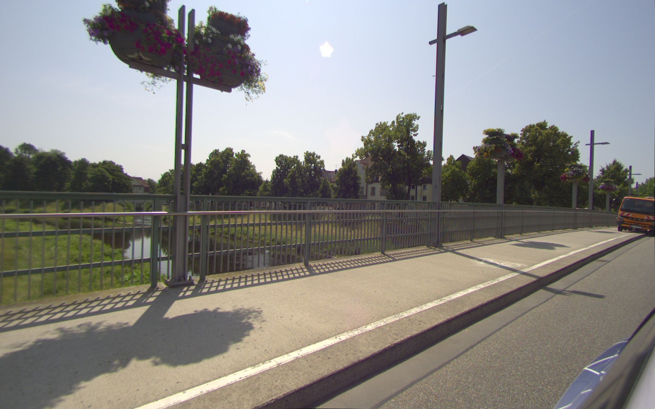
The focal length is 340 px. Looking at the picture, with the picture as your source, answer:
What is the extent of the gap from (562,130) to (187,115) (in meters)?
62.2

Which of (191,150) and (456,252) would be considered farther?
(456,252)

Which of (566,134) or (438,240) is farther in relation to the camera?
(566,134)

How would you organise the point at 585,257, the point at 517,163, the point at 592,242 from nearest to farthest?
the point at 585,257 → the point at 592,242 → the point at 517,163

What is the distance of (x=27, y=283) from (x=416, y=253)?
1271 inches

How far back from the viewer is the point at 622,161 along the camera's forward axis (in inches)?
1902

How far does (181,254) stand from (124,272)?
27409mm

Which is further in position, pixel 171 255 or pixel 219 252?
pixel 219 252

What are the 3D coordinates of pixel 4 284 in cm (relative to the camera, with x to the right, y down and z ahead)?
(-2357, 597, 2510)

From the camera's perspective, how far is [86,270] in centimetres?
3083

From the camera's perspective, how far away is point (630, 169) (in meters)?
47.5

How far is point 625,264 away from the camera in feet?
28.3

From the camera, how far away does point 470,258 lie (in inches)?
311

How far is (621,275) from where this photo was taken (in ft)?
23.9

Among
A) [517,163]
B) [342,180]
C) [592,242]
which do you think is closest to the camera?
[592,242]

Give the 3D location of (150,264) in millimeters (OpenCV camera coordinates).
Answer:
(-15339, 5496, 30064)

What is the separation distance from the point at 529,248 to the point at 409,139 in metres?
53.0

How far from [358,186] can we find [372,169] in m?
11.5

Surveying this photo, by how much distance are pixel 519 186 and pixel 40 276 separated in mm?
61808

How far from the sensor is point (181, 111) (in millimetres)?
4976

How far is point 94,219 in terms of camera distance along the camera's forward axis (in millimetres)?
4281

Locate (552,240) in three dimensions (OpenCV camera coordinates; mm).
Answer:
(8466, 1411, 12516)

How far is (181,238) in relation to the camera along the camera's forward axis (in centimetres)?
508
